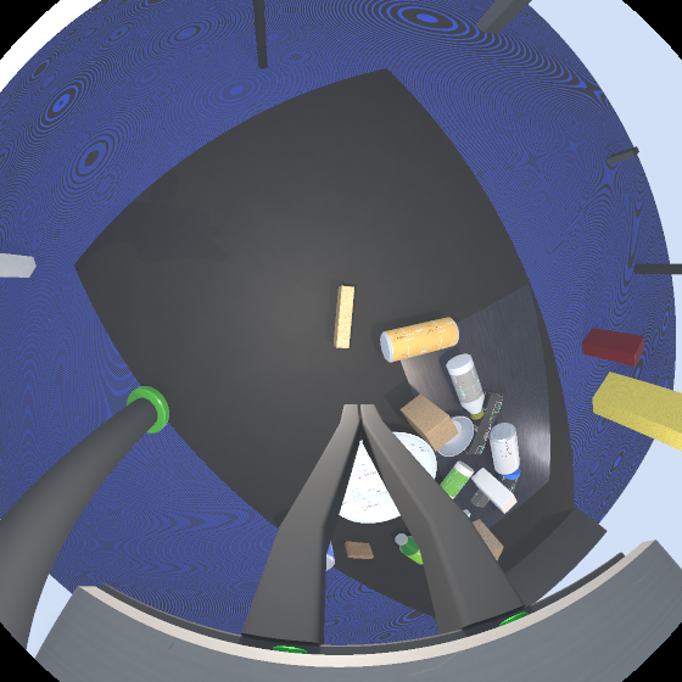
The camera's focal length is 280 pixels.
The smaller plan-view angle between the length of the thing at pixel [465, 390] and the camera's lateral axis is 62°.
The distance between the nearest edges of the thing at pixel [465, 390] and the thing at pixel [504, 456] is 8 cm.
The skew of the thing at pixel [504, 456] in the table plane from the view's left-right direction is 65°.
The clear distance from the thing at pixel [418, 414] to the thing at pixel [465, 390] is 6 cm.
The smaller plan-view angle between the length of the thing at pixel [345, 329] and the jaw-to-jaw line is 85°.
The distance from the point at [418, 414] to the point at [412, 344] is 13 cm.
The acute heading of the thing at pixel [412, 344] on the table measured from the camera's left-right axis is 11°.
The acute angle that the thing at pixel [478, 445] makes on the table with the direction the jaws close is 74°.
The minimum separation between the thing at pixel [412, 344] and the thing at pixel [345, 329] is 6 cm.
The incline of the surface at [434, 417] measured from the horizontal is 89°.
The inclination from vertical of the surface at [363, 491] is 90°.
